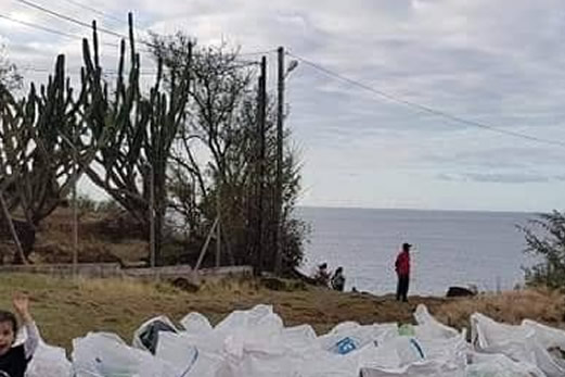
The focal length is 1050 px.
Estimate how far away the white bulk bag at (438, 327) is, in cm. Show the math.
Endpoints: (416, 305), (462, 339)
True size ≈ 33.4 cm
Size in pixels = √((462 - 416)² + (339 - 305)²) = 57 px
Depth = focal length × true size / size in pixels = 1050 × 33.4 / 57 = 615.3 cm
